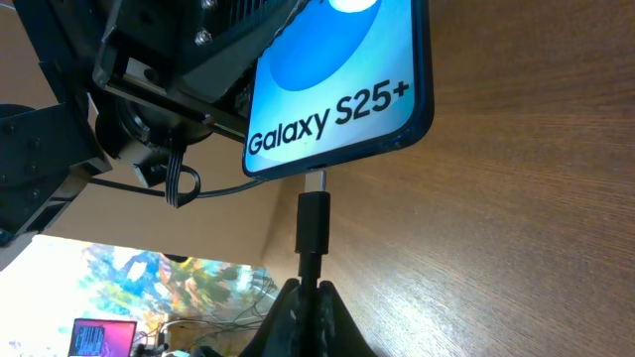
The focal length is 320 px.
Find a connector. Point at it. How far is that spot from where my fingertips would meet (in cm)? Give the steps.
Where the fingertips would meet: pixel (314, 295), depth ~ 9.5 cm
Connector: pixel (315, 220), depth ~ 9.7 cm
Ahead = object depth - fingertip depth = 9.7 - 9.5 = 0.2 cm
Right of the fingertips ~ 0.0 cm
Down from the fingertips ~ -2.2 cm
Straight-line distance = sqrt(ahead**2 + right**2 + down**2) = sqrt(0.2**2 + 0.0**2 + (-2.2)**2) = 2.2 cm
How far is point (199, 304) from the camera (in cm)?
247.5
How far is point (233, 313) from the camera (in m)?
2.573
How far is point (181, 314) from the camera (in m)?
2.400
